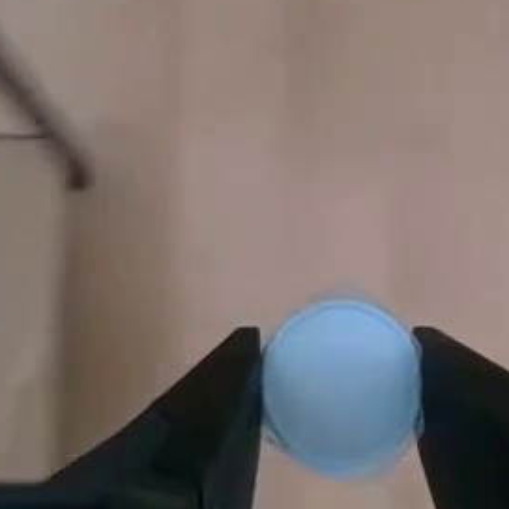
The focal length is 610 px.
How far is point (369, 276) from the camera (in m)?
0.273
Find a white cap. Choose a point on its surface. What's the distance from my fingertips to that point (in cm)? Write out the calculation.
Where the fingertips would meet: pixel (335, 354), depth ≈ 10.9 cm
White cap: pixel (343, 352), depth ≈ 9.5 cm
Forward = object depth − fingertip depth = 9.5 − 10.9 = -1.4 cm
Right of the fingertips ≈ 0.0 cm
Down from the fingertips ≈ -0.3 cm
Straight-line distance = √(forward² + right² + down²) = √((-1.4)² + 0.0² + (-0.3)²) = 1.4 cm
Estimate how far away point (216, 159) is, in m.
0.272
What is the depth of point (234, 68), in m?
0.278
